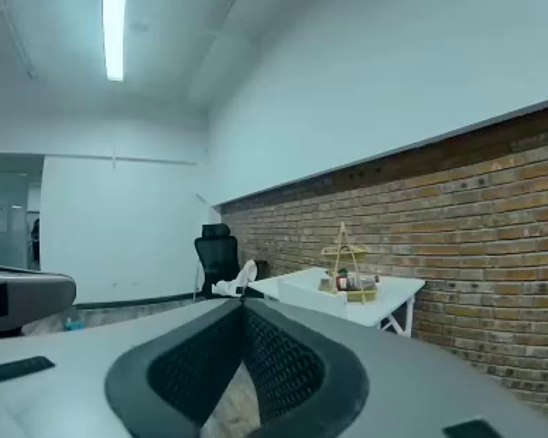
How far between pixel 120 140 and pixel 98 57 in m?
1.16

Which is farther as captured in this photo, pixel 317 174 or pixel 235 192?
pixel 235 192

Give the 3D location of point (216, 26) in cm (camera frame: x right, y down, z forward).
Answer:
(-53.5, -198.3, 166.2)

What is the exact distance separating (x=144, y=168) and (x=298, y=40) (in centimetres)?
250.1

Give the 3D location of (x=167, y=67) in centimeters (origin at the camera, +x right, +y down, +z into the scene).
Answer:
(-132.7, -194.4, 214.4)

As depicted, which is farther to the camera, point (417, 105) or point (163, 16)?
point (163, 16)

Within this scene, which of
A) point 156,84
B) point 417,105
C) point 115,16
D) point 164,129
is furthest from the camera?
point 164,129

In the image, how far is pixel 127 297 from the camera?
95.39 inches

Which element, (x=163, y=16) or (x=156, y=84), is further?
(x=156, y=84)

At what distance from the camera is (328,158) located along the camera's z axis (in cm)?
132.7

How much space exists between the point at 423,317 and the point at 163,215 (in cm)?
298.9

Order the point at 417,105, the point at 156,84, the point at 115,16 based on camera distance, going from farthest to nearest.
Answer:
the point at 156,84, the point at 115,16, the point at 417,105

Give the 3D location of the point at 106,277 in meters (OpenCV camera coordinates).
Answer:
(-2.146, 0.819, 2.283)

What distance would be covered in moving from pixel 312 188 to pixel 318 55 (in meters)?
0.97

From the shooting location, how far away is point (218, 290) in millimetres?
1968

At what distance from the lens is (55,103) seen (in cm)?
182.1

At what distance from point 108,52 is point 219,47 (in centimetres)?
120.0

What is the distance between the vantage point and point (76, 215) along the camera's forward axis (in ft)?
6.85

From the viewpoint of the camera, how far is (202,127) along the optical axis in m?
3.15

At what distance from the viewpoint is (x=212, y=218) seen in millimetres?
3151

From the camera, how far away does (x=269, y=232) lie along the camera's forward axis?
211.9 centimetres

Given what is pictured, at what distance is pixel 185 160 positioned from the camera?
2984 mm

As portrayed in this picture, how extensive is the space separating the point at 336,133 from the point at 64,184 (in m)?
3.17
